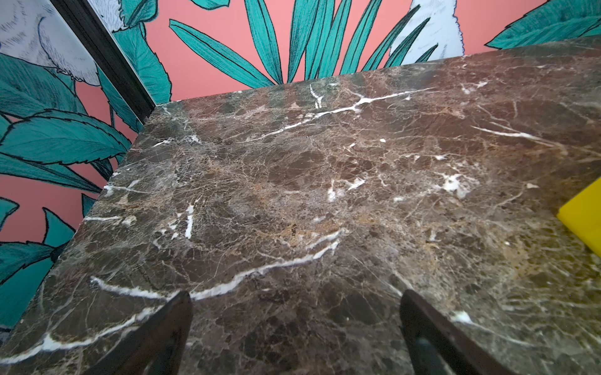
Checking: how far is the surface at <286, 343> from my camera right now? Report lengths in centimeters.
~14.2 cm
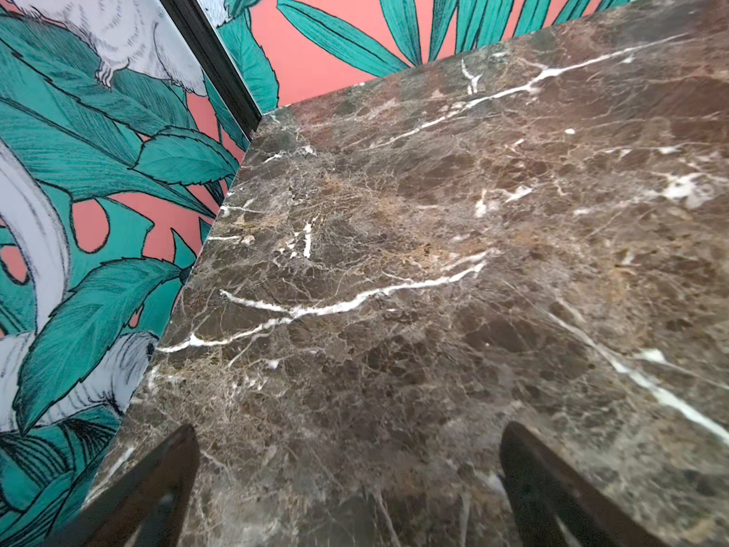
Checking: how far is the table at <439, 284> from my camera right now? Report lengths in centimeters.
~21.4 cm
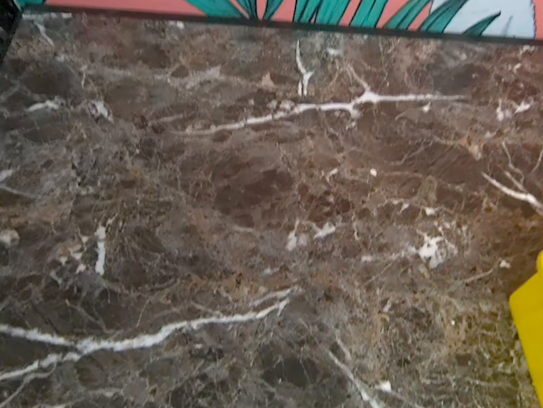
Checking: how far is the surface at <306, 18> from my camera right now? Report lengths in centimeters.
~48.3 cm
